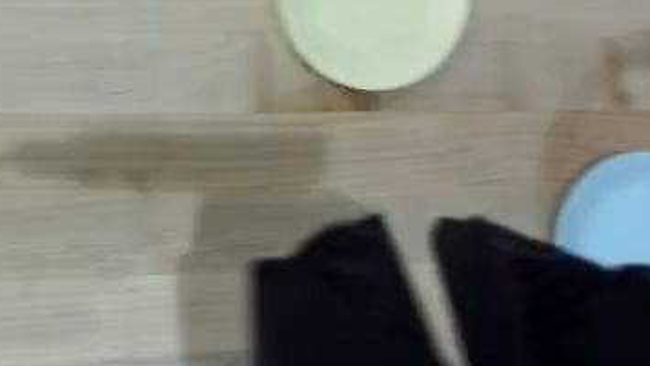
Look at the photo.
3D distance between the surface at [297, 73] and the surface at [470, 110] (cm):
11
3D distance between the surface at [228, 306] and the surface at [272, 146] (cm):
10
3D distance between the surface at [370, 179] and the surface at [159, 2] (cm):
16
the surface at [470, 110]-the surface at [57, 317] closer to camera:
surface at [57, 317]
